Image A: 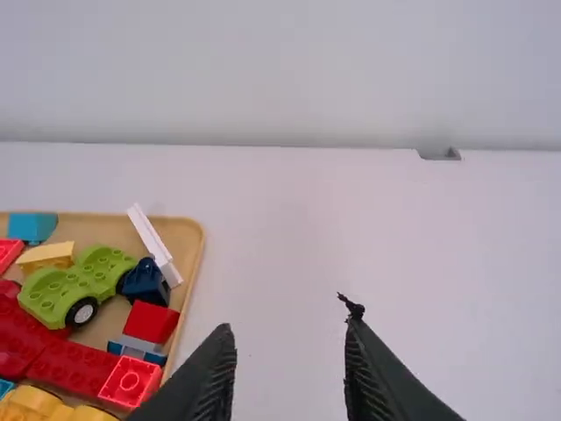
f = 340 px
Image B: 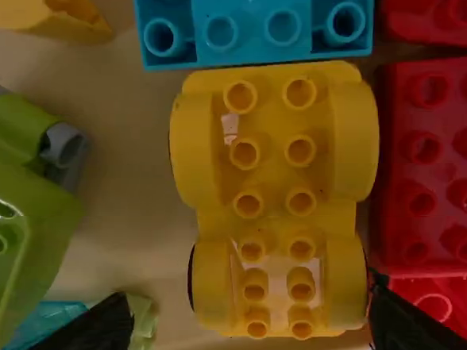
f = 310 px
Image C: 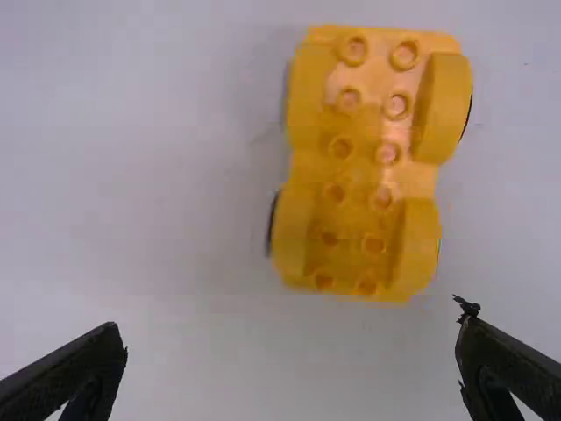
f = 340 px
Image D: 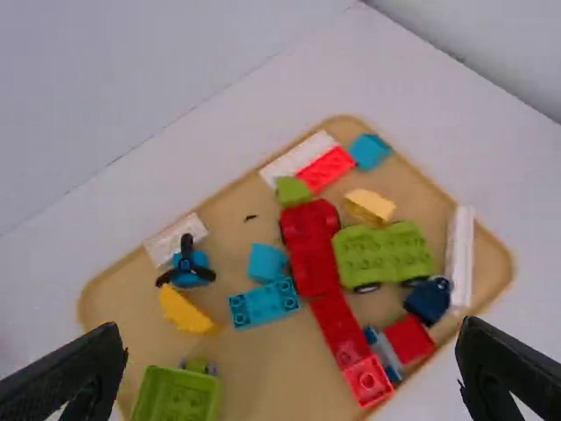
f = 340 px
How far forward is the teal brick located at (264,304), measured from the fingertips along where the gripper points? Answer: around 0.181 m
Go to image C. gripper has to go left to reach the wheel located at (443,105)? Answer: no
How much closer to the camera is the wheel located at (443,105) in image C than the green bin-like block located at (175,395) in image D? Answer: 0.187 m
